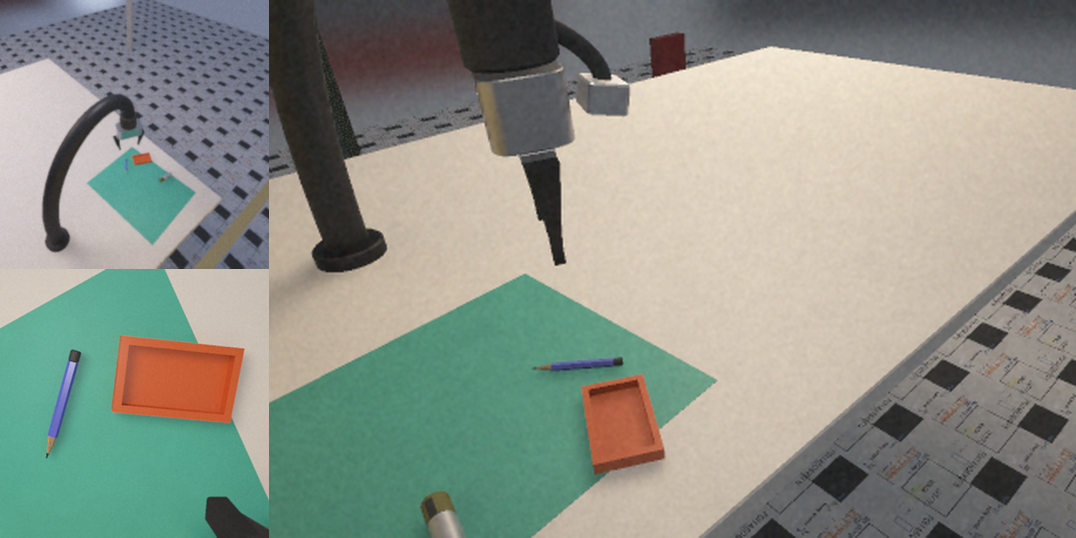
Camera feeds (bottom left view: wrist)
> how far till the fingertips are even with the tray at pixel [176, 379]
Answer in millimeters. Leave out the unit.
152
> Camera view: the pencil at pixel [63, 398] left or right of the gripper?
left
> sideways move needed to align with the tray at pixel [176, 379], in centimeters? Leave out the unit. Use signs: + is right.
7.3
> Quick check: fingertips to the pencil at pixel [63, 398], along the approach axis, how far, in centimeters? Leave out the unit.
14.5
